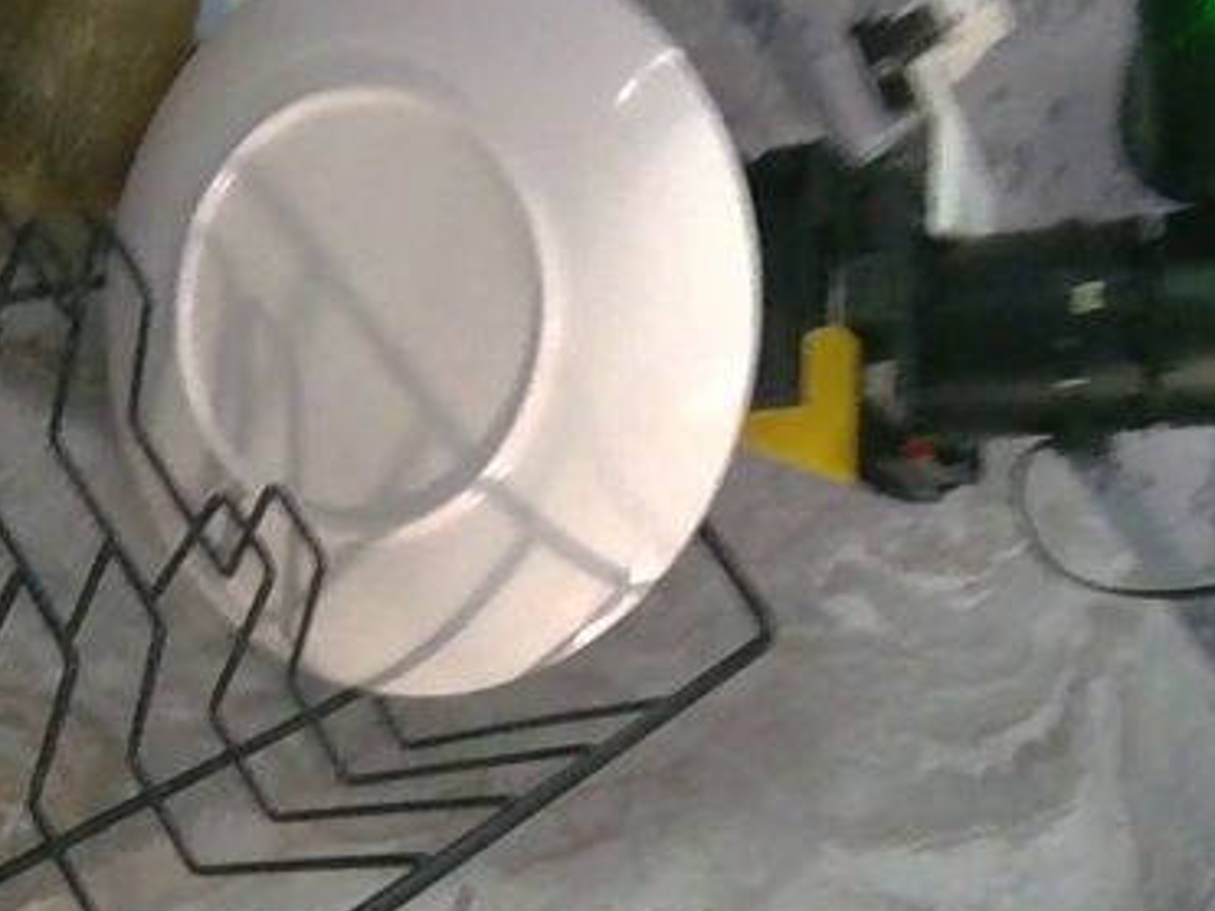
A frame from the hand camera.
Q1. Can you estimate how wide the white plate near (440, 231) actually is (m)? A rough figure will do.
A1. 0.18 m

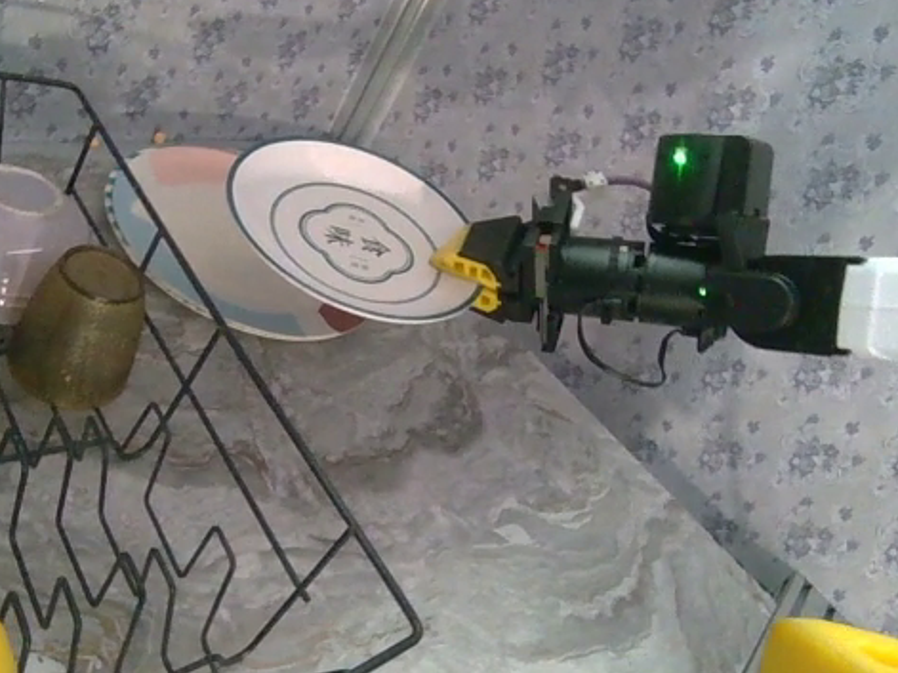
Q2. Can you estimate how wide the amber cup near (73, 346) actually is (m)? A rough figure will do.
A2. 0.07 m

